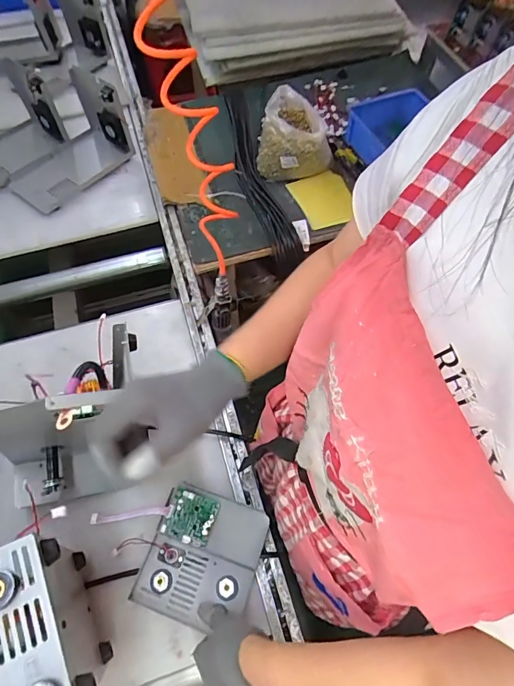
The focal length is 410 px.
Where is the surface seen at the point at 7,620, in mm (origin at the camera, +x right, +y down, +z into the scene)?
(-208, 232, 340)

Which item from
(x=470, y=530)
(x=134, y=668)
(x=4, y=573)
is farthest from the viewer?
(x=134, y=668)

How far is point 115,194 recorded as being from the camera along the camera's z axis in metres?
0.989

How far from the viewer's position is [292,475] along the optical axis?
476 mm

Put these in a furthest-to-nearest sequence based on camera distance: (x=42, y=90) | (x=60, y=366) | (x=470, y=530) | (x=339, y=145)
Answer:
(x=339, y=145), (x=42, y=90), (x=60, y=366), (x=470, y=530)

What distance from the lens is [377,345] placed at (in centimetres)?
27.7

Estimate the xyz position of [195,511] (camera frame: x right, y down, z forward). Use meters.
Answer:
(-0.091, 0.250, 0.607)

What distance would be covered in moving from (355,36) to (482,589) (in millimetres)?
1479

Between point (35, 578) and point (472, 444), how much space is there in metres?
0.371

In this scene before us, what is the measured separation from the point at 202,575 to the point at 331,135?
1.037m

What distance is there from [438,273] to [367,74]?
4.186 feet

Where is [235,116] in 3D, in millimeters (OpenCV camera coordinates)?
(-56, -585, 1055)

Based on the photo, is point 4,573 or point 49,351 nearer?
point 4,573

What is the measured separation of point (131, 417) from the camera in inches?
13.01

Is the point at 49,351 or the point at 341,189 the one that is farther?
the point at 341,189

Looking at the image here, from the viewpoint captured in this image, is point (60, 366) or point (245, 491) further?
point (60, 366)

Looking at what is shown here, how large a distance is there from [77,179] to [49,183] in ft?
0.206

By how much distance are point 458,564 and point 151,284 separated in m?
1.512

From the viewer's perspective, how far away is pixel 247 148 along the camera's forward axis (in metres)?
1.092

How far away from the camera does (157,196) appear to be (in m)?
0.962

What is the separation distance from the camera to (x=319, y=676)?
369 millimetres

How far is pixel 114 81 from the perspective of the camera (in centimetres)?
132.7

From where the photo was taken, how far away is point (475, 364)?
9.05 inches
